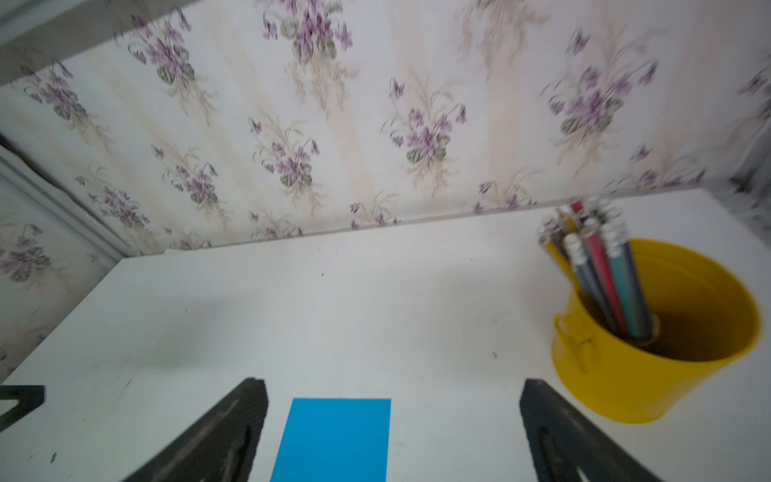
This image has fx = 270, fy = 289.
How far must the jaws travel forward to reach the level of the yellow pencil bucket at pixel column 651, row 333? 8cm
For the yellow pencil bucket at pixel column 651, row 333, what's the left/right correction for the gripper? right 18cm
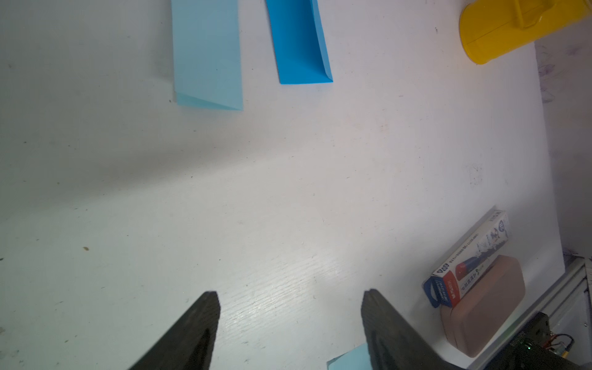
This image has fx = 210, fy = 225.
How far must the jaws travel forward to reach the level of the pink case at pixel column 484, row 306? 13cm
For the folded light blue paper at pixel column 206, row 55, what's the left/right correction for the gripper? left 7cm
